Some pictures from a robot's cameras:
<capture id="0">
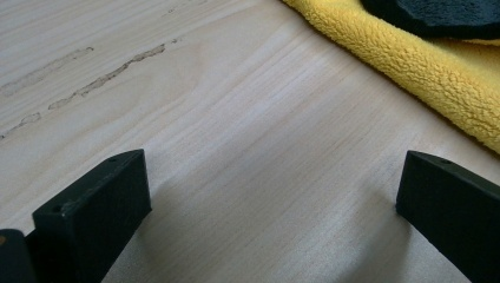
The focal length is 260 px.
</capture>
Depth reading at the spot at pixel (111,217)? approximately 65 millimetres
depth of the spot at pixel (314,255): approximately 89 millimetres
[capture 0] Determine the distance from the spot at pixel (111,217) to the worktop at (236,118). approximately 65 millimetres
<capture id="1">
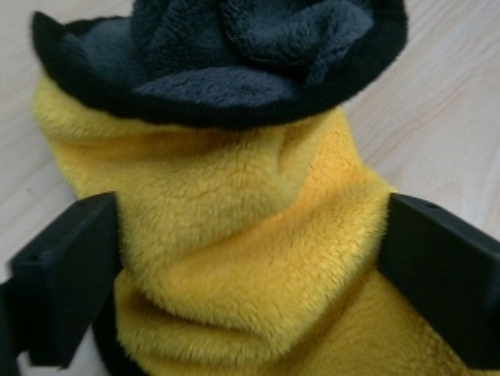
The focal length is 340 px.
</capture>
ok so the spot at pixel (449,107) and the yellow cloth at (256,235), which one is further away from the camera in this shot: the spot at pixel (449,107)
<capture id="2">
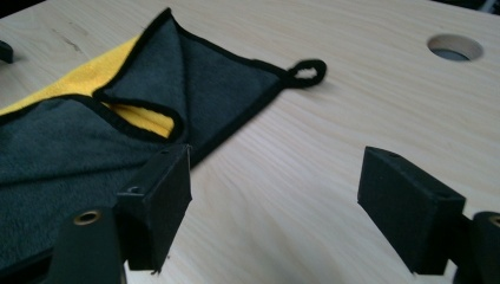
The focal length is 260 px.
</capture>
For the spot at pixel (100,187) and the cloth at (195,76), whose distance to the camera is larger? the cloth at (195,76)
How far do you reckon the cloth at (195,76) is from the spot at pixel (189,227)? approximately 155 millimetres
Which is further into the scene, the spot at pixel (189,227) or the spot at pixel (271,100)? the spot at pixel (271,100)
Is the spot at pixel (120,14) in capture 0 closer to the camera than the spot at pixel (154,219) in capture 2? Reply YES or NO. NO
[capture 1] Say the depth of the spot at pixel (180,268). approximately 85 millimetres
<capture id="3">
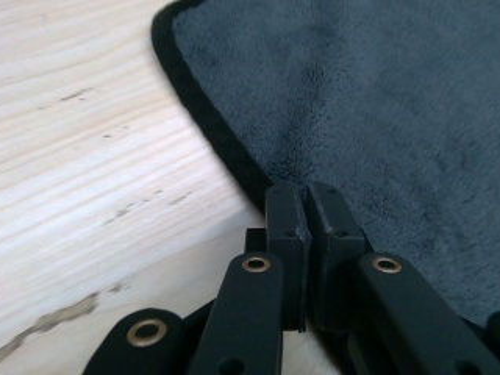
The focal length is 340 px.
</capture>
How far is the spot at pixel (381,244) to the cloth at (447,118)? approximately 81 millimetres
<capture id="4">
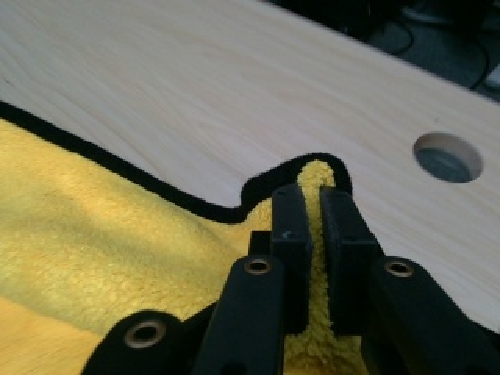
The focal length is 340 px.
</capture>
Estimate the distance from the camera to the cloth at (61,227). approximately 155 millimetres
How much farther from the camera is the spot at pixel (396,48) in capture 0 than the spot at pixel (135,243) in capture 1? 30 millimetres
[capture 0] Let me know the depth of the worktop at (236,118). approximately 114 millimetres
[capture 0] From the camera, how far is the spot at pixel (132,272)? approximately 87 millimetres
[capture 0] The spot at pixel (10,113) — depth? approximately 116 millimetres
